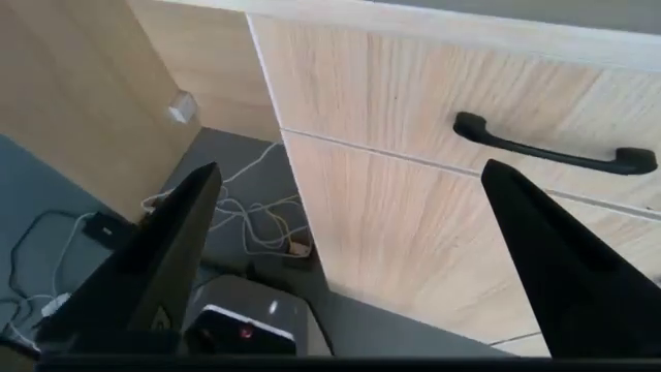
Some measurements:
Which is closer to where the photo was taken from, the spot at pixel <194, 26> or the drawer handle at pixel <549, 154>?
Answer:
drawer handle at pixel <549, 154>
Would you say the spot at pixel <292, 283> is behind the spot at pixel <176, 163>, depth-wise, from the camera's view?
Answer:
no
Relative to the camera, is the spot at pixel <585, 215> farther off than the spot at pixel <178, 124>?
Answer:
no
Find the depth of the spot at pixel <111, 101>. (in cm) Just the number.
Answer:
101.5
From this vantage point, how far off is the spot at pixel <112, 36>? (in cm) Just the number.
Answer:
96.1
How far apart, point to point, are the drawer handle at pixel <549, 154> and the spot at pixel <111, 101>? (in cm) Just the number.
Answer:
115.3
